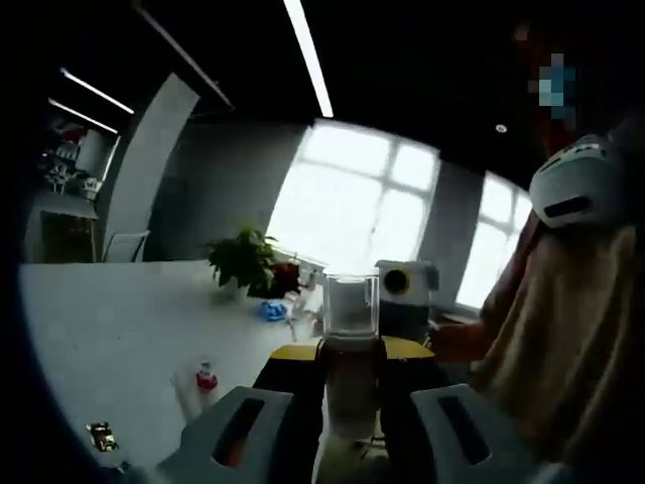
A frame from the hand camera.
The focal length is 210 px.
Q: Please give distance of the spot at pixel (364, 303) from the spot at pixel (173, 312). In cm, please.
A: 81.2 cm
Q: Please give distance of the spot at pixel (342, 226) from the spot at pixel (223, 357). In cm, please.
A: 199.7 cm
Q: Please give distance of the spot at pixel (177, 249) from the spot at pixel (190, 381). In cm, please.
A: 284.2 cm
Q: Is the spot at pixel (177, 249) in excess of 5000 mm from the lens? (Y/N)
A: N
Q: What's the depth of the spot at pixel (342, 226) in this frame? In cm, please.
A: 237.7 cm
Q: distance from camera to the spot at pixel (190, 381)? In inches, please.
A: 13.0 in
